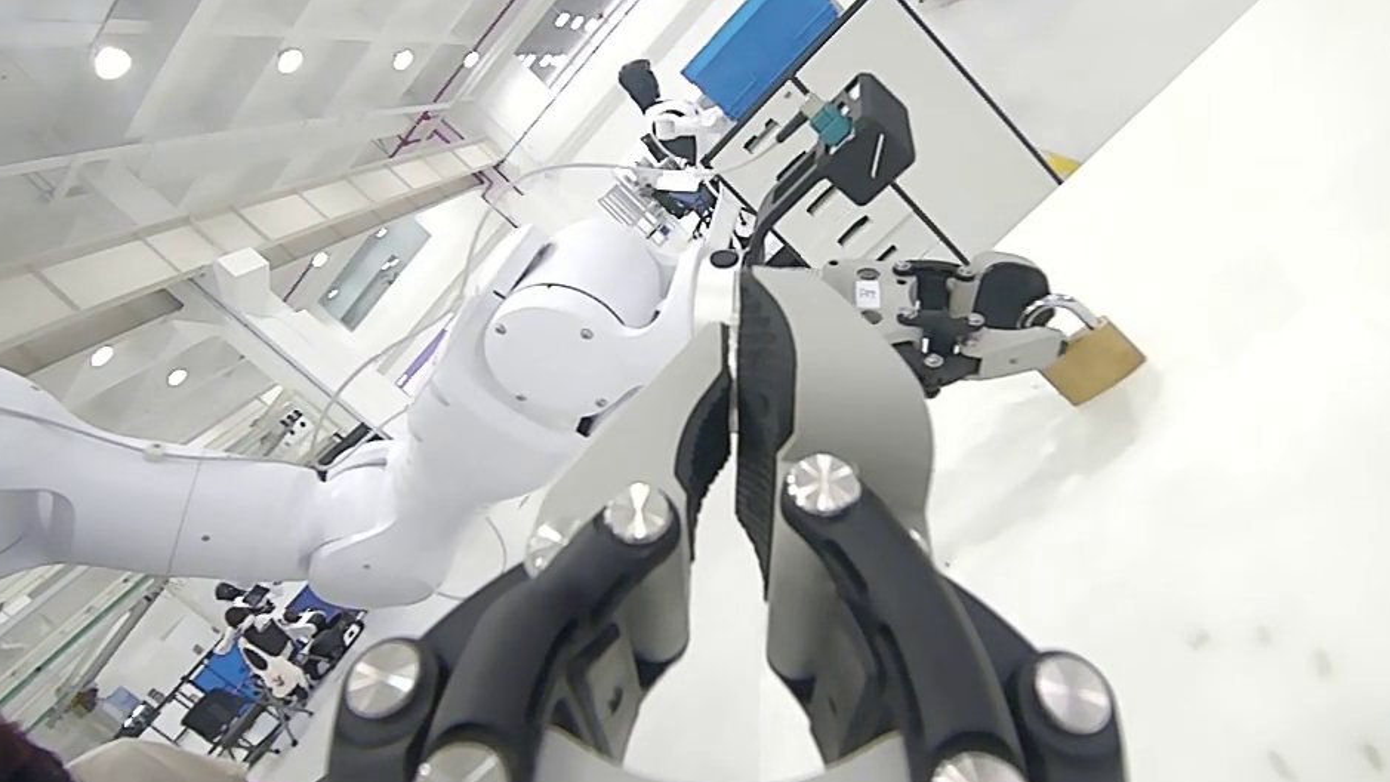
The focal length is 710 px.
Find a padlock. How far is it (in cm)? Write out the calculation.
Pixel: (1097, 356)
Endpoints: (1044, 373), (1103, 319)
Apparent size = sqrt((1103 - 1044)^2 + (373 - 319)^2) = 80 px
Physical size ≈ 4.1 cm
Depth = focal length * physical size / apparent size = 710 * 4.1 / 80 = 36.4 cm
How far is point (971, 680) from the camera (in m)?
0.07
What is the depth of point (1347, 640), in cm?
21.1
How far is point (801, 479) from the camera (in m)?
0.10
